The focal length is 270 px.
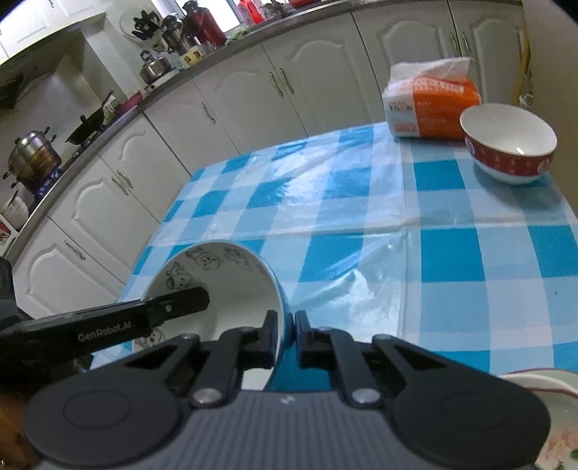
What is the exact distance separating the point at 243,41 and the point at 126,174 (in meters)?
0.835

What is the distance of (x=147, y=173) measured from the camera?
4.107ft

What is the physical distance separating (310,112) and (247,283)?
1119 mm

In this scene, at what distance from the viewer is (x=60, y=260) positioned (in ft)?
2.704

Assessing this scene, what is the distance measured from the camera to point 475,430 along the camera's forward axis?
0.118 feet

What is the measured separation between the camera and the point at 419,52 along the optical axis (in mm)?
731

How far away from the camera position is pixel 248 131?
122.2 cm

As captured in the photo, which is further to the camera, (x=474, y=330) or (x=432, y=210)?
(x=432, y=210)

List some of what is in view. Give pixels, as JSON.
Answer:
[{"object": "red-banded white bowl", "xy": [509, 144]}]

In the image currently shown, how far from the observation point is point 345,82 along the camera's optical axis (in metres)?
0.934

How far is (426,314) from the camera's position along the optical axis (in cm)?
17.3

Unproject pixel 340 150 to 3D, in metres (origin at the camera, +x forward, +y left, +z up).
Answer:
(0.348, -0.072, 0.140)

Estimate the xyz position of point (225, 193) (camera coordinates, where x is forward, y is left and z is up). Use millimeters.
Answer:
(402, 97, 91)

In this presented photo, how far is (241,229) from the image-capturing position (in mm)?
325

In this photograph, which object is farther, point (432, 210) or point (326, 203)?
point (326, 203)

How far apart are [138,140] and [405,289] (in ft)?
4.824

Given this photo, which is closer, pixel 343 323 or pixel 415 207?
pixel 343 323

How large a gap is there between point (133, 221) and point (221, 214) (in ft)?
3.515
